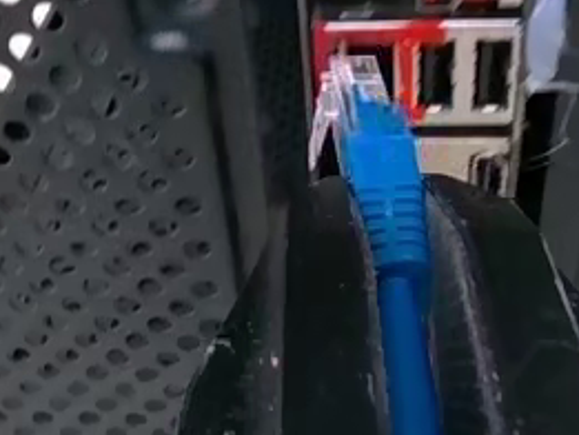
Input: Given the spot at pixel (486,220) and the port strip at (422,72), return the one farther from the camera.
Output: The port strip at (422,72)
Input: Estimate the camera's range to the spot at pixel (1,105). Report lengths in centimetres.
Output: Roughly 14.2 centimetres
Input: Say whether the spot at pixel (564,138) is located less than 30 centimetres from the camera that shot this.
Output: Yes
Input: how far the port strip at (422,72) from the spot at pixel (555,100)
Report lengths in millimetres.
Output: Roughly 22 millimetres
